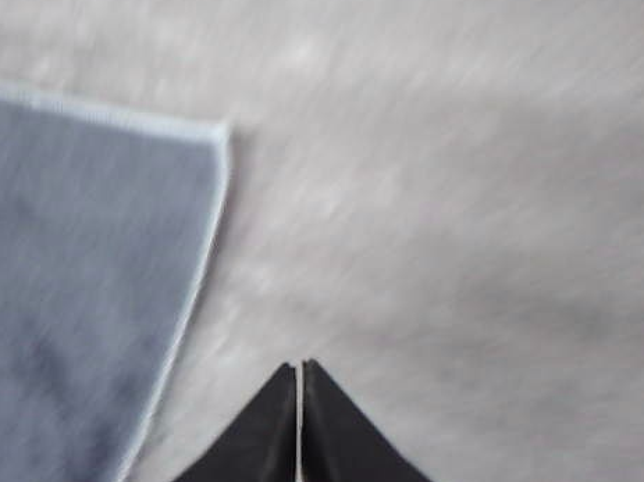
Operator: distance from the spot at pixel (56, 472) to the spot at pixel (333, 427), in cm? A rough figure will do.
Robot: 21 cm
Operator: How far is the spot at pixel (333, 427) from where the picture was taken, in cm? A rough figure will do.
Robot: 10 cm
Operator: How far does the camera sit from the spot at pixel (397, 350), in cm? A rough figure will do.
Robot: 25 cm
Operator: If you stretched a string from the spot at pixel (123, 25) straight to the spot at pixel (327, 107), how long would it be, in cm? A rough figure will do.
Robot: 13 cm
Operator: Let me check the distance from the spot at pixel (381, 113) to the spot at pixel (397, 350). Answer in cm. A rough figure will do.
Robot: 11 cm
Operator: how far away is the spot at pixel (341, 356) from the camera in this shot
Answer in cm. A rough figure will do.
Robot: 25 cm
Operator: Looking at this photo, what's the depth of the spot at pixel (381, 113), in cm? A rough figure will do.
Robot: 28 cm
